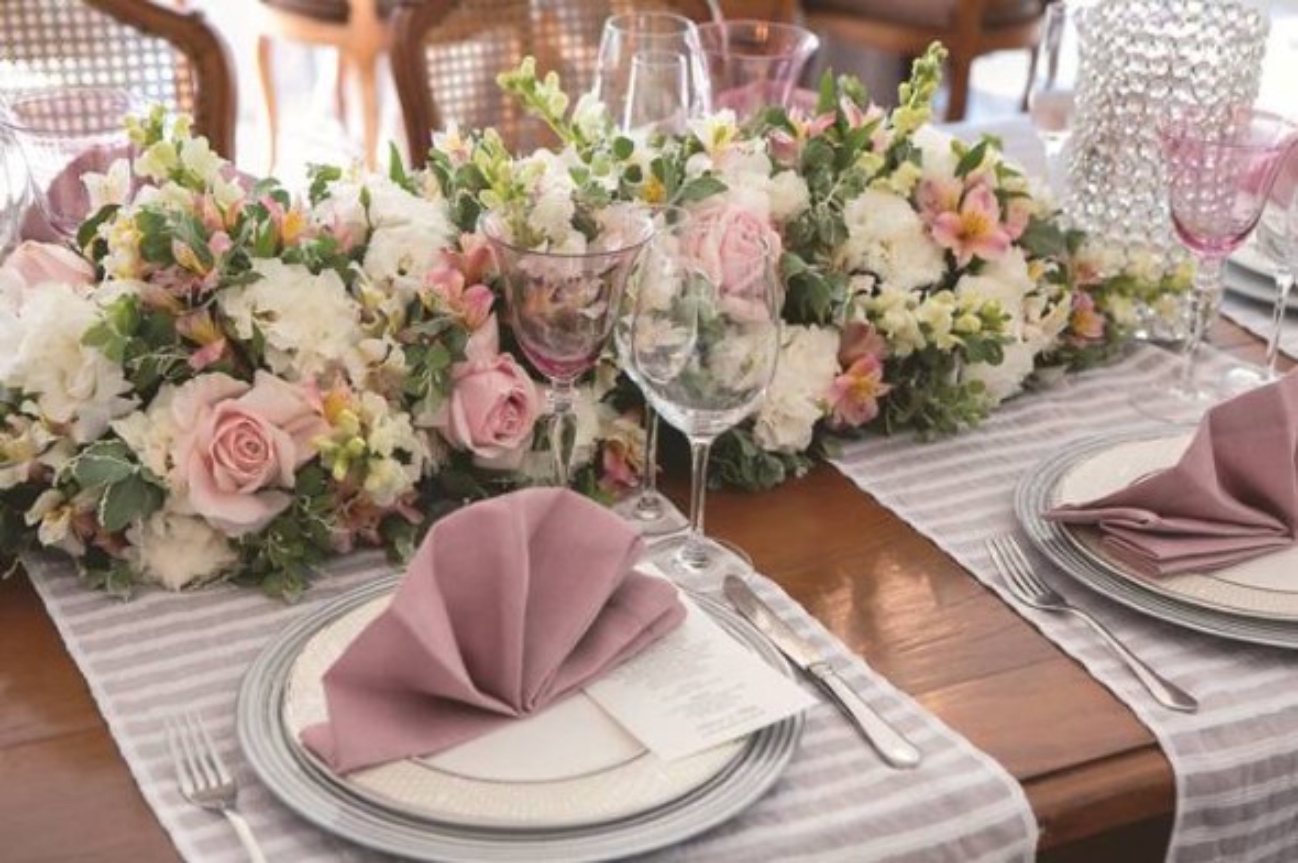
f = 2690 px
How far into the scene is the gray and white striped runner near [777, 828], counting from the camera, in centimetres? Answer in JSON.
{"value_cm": 147.2}

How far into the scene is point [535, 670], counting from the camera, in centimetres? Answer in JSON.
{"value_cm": 152.5}

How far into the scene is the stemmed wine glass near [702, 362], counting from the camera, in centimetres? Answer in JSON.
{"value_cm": 163.8}

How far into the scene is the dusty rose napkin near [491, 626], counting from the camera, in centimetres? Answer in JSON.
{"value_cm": 152.6}

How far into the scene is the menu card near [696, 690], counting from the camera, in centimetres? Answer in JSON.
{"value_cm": 153.8}

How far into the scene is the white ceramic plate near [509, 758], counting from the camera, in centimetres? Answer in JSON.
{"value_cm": 147.6}

